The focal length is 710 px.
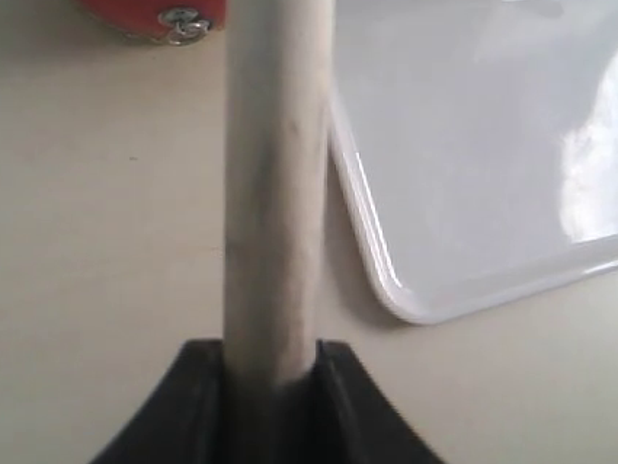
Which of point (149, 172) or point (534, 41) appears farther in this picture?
point (534, 41)

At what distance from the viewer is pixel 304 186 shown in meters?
0.086

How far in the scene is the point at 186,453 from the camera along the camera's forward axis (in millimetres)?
82

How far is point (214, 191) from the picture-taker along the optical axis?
36.8cm

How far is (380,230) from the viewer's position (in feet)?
1.295

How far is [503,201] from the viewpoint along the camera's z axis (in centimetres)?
42.5

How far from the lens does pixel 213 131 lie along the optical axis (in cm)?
37.3

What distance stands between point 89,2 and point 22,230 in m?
0.112

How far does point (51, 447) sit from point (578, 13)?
39.9 cm

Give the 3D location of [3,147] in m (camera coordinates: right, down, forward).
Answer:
(-0.147, -0.041, 0.337)

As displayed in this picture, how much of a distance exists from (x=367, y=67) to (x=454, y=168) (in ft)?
0.251

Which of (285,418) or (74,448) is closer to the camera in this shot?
(285,418)

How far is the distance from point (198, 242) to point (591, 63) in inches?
11.00

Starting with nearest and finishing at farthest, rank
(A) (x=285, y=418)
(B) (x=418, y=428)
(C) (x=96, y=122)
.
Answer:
(A) (x=285, y=418) < (C) (x=96, y=122) < (B) (x=418, y=428)

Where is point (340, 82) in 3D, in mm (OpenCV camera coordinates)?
(18, -84, 402)

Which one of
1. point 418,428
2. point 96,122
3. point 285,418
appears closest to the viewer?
point 285,418

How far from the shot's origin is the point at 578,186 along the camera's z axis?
0.444m

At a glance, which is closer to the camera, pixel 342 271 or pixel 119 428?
pixel 119 428

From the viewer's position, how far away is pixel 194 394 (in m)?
0.095

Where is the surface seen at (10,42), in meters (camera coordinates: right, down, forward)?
(-0.148, -0.094, 0.346)

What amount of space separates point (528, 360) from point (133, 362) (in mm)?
218

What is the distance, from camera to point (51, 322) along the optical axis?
13.04 inches

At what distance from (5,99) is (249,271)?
0.971 feet
